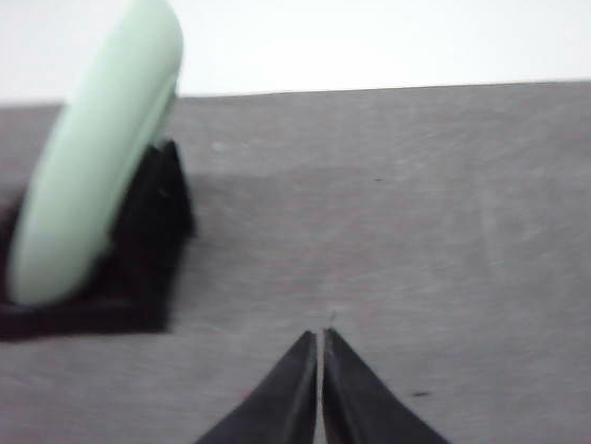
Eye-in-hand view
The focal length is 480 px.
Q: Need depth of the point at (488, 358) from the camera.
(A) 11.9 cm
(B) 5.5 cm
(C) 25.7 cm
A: C
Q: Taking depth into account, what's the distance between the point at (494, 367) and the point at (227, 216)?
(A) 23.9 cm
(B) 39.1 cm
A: A
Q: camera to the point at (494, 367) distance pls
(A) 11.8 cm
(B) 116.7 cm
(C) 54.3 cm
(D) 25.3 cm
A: D
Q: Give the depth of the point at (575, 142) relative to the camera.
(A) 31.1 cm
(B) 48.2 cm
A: B
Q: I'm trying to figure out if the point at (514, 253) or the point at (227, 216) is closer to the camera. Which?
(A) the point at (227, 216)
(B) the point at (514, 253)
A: B
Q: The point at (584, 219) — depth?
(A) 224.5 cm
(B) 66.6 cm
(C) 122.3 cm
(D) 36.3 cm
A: D
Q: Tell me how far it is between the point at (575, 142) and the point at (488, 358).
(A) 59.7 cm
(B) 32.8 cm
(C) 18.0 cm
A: B
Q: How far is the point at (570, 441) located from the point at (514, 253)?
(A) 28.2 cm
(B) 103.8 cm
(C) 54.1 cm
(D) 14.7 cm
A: D
